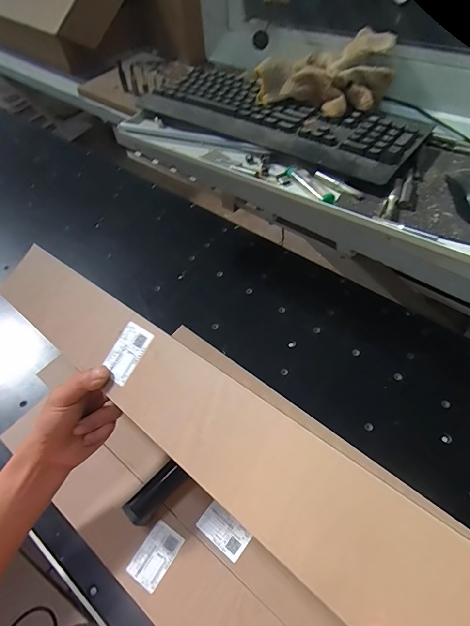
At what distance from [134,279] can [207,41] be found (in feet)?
1.43

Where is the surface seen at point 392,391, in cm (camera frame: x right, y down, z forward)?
(23.4, 11.7, 53.9)

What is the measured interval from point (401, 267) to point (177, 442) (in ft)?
2.66

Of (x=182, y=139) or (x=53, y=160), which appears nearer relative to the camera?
(x=182, y=139)

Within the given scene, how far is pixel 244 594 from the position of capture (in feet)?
1.27

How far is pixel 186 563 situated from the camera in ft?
1.35

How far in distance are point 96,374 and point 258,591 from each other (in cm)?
28.8

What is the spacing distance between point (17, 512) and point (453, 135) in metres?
0.70

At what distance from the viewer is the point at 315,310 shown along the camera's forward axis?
2.055 feet

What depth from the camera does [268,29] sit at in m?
0.55

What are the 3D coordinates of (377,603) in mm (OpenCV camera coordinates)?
(86, 177, 221)

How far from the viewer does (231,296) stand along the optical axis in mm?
654

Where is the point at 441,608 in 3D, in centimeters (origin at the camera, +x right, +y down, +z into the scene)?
(11.9, 17.1, 21.0)

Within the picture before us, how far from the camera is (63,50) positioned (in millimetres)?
773

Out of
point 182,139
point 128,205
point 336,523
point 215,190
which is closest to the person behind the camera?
point 336,523

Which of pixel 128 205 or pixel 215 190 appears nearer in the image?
pixel 128 205

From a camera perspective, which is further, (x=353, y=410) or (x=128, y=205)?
(x=128, y=205)

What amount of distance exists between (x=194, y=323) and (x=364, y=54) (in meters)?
0.46

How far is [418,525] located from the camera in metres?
0.23

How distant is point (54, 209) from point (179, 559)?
2.539ft

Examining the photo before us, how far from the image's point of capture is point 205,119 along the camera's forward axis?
1.765ft

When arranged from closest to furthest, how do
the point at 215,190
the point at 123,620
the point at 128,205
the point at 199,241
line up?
the point at 123,620, the point at 199,241, the point at 128,205, the point at 215,190

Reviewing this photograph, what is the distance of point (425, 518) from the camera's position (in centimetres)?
23.0
